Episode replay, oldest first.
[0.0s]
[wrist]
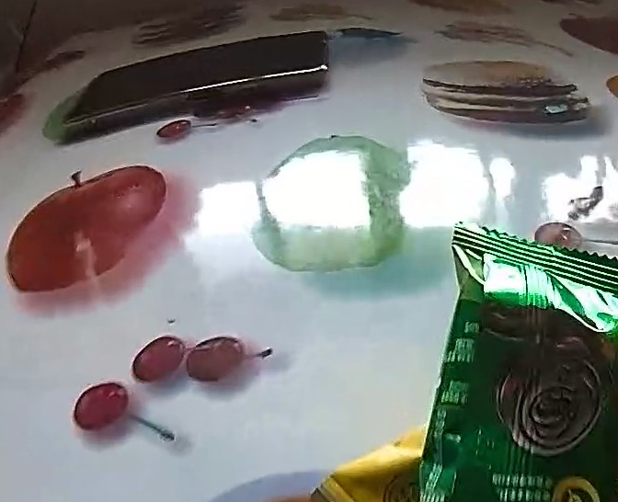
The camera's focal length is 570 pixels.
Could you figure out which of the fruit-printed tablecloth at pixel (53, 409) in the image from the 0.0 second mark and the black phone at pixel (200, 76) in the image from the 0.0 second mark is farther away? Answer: The black phone is the farther one.
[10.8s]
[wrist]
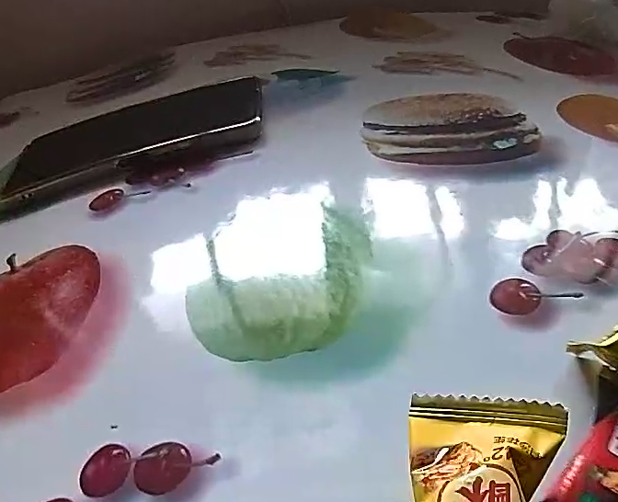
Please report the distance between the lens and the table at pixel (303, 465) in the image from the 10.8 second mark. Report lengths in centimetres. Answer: That's 15.1 cm.
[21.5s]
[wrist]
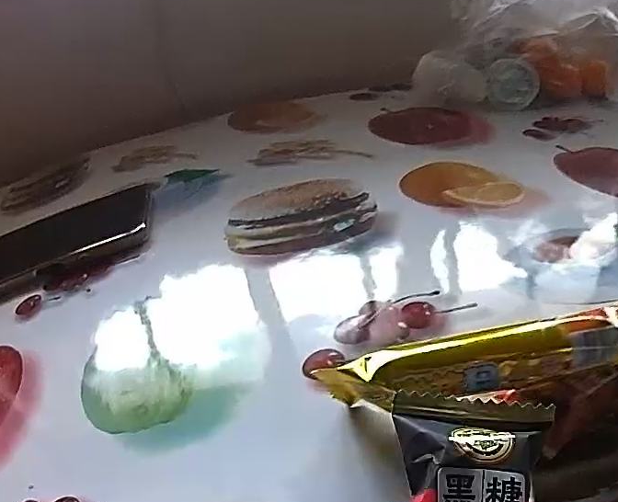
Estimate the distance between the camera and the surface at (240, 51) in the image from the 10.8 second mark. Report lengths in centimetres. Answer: It's roughly 42.1 cm from the lens.
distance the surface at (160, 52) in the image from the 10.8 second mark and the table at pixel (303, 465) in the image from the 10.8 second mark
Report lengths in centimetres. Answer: approx 40.0 cm
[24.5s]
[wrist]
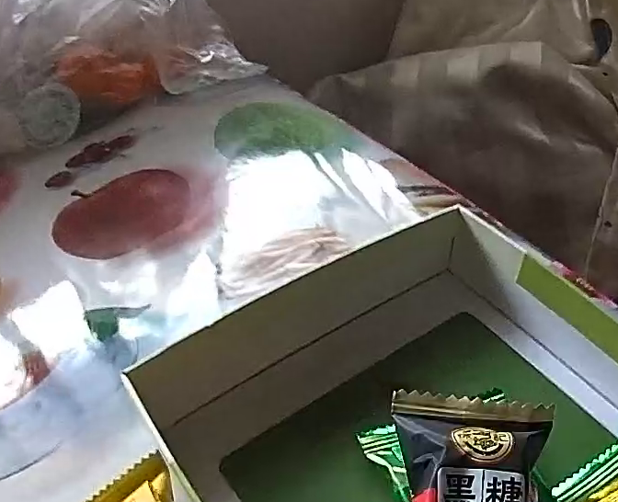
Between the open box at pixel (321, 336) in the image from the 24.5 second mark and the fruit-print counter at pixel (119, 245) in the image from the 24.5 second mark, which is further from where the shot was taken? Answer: It would be the fruit-print counter.
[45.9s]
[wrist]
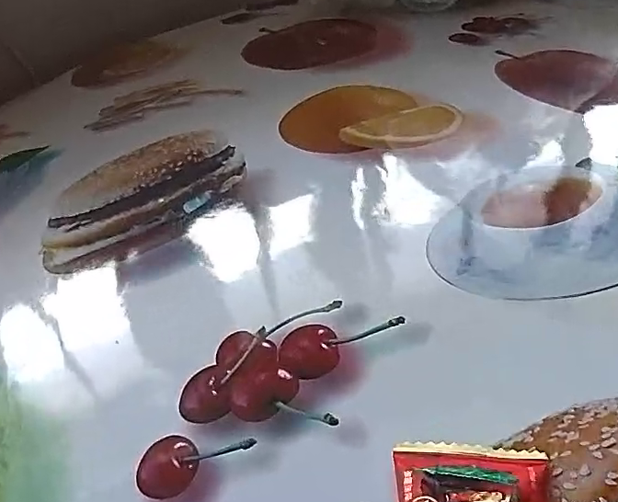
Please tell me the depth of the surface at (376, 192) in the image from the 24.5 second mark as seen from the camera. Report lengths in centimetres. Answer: 30.1 cm or so.
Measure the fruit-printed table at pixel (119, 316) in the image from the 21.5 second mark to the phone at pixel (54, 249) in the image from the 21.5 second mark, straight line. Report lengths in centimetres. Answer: Roughly 9.9 cm in a straight line.
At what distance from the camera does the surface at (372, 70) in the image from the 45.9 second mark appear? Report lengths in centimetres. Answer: It's about 29.1 cm away.
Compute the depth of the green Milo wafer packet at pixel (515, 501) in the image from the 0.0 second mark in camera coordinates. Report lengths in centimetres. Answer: Close to 10.4 cm.
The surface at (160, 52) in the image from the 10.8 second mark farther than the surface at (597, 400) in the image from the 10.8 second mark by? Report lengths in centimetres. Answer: That's about 30.3 cm.
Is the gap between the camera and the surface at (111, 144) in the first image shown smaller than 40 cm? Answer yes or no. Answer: yes
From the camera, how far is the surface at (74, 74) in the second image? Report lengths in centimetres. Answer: Its depth is about 46.4 cm.
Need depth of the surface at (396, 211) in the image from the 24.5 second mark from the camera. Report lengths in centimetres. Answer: 28.5 cm.
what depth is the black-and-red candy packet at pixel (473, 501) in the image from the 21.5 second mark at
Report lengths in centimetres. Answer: The depth is 10.3 cm.
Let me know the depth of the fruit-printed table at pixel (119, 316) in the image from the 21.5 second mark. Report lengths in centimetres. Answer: Looks like 29.7 cm.
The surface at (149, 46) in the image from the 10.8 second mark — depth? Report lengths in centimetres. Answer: The camera is 47.3 cm from the surface at (149, 46) in the image from the 10.8 second mark.
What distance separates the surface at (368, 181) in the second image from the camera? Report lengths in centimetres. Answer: 25.5 cm.
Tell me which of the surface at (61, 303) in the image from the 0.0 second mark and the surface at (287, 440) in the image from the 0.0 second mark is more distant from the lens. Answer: The surface at (61, 303) in the image from the 0.0 second mark is the farther one.
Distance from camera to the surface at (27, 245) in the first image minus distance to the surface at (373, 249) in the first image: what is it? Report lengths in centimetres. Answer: By about 3.9 cm.
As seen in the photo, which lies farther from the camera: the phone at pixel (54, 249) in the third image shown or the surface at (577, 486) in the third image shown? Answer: The phone at pixel (54, 249) in the third image shown is the more distant one.
